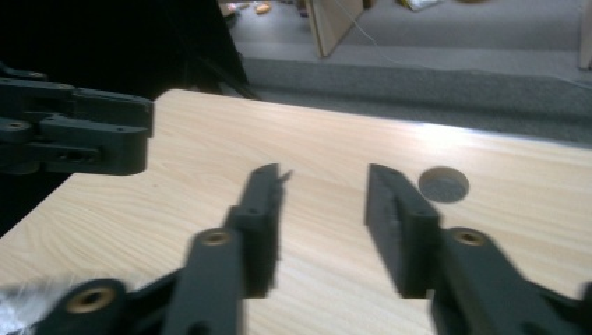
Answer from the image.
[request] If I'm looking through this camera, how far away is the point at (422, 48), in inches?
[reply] The point at (422, 48) sits about 60.1 inches away.
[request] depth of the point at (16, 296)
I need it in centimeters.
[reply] Depth: 36.7 centimeters.
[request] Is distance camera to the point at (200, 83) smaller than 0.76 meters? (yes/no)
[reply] no
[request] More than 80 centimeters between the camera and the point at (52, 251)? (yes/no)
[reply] no
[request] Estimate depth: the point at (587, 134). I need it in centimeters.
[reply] Its depth is about 100.5 centimeters.
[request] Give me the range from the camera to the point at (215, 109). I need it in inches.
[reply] Somewhere near 20.7 inches.
